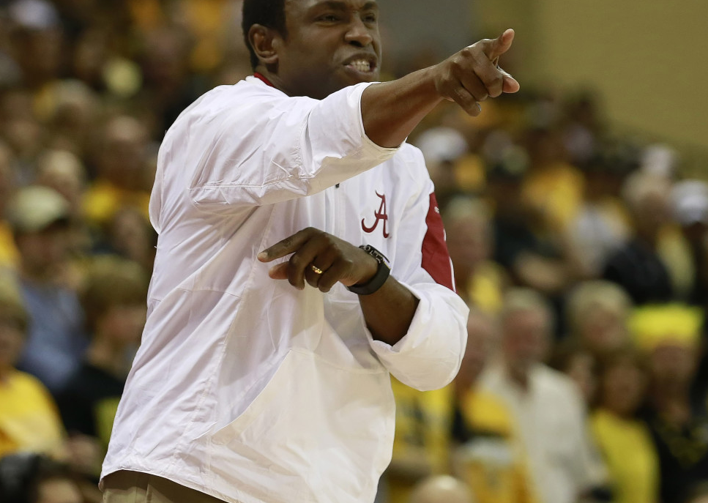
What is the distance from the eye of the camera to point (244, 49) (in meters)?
16.5

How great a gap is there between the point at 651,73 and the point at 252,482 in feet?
67.4

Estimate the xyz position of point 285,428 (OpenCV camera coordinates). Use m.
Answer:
(-0.12, 0.30, 4.25)

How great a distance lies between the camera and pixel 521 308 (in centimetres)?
1174

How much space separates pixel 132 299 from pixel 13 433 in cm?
130

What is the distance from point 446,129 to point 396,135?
46.6ft

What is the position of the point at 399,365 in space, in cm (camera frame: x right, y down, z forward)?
(8, 20, 450)

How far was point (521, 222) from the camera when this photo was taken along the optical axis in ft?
51.6

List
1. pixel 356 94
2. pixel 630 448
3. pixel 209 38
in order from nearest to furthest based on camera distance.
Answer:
pixel 356 94
pixel 630 448
pixel 209 38

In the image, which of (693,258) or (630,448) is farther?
(693,258)

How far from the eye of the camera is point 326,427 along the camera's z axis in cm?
435

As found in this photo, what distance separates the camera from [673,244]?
16.7 metres

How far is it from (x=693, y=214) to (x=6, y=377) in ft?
29.4

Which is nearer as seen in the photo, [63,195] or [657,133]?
[63,195]

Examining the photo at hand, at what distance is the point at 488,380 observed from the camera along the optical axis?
37.3 ft

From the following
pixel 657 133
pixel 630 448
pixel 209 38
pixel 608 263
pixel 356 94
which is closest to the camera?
pixel 356 94

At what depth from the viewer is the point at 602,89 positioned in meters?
24.7

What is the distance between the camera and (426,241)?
5.00 metres

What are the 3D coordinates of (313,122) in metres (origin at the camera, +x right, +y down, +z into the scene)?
(-0.06, -0.20, 3.99)

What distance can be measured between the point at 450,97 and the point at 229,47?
44.8ft

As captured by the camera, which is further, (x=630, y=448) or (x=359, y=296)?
(x=630, y=448)

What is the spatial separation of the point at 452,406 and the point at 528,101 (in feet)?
41.0

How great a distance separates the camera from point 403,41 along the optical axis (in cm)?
2588
